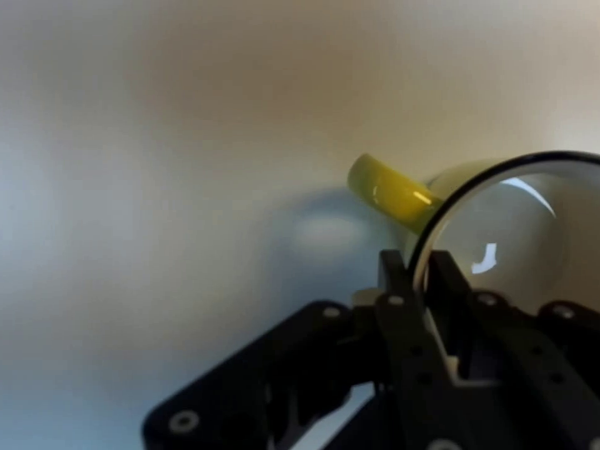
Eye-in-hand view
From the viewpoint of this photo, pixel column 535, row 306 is 9 in away.
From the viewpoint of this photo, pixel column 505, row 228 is 9 in away.
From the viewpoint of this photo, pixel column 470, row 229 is 9 in away.
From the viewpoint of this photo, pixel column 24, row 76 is 10 in away.
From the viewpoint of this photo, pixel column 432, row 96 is 9 in away.
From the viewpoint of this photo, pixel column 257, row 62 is 9 in away.
